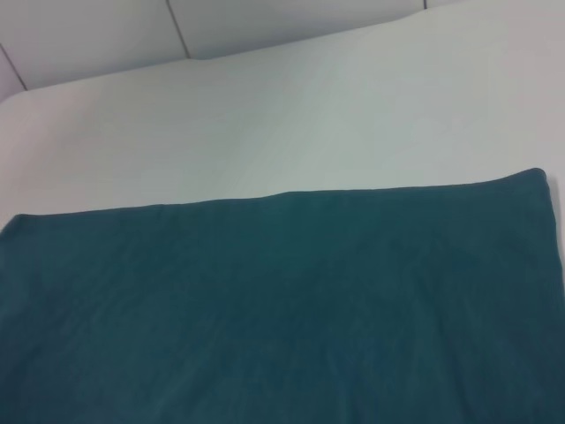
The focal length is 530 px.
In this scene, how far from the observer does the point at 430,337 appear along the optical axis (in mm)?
321

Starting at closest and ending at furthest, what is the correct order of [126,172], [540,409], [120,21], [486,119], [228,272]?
[540,409] → [228,272] → [486,119] → [126,172] → [120,21]

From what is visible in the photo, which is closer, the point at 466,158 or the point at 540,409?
the point at 540,409

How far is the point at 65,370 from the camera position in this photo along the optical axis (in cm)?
38.6

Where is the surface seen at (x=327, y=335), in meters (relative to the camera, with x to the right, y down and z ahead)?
(0.026, 0.078, 0.344)

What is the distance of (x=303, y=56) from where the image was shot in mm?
775

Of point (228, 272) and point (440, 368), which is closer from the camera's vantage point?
point (440, 368)

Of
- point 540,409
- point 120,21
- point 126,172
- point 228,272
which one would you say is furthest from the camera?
point 120,21

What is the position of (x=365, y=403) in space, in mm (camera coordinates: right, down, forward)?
(43, 104, 296)

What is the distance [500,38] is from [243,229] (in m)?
0.401

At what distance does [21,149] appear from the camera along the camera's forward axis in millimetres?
784

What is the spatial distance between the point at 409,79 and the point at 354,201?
0.763ft

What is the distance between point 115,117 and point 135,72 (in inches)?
7.11

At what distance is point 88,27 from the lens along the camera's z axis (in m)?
0.925

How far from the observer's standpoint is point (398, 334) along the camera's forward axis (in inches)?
12.96

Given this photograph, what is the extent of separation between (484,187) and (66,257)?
378mm

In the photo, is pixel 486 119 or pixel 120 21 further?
pixel 120 21

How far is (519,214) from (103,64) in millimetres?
807

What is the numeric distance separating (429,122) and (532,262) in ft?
0.715

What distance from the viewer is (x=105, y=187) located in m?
0.608

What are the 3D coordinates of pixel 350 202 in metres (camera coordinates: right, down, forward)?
(0.054, -0.010, 0.454)

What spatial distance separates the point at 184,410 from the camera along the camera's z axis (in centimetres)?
32.8

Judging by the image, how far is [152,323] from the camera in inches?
15.75
